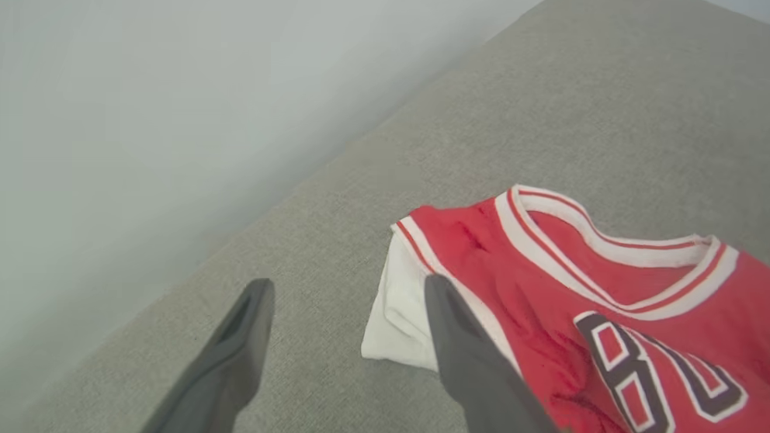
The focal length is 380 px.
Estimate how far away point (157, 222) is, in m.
0.397
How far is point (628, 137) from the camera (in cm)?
31.1
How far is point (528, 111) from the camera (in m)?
0.342
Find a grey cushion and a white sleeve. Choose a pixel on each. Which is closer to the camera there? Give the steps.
Grey cushion: pixel (644, 103), depth ≈ 33.2 cm
White sleeve: pixel (396, 334), depth ≈ 23.8 cm
Depths: 23.8 < 33.2
Answer: white sleeve
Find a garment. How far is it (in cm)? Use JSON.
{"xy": [696, 416], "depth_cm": 14.5}
